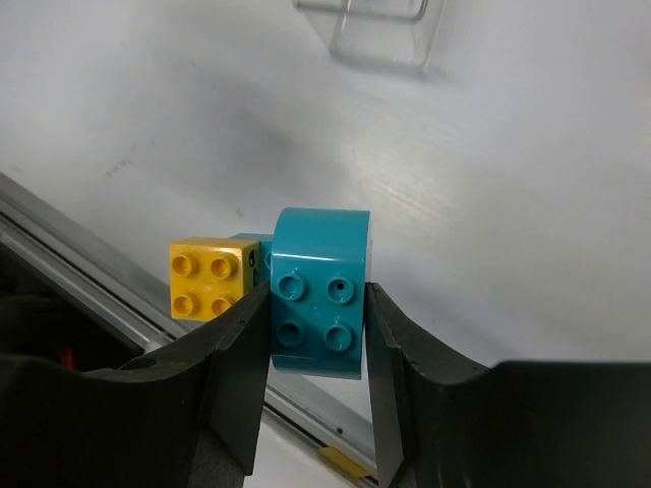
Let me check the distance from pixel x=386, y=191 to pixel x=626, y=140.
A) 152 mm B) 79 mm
A
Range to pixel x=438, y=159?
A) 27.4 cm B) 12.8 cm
A
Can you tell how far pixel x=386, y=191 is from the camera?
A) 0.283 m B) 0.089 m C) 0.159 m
A
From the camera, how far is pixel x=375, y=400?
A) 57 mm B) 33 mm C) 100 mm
C
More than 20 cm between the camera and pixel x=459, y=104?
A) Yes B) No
A
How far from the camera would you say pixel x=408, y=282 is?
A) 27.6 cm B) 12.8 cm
A
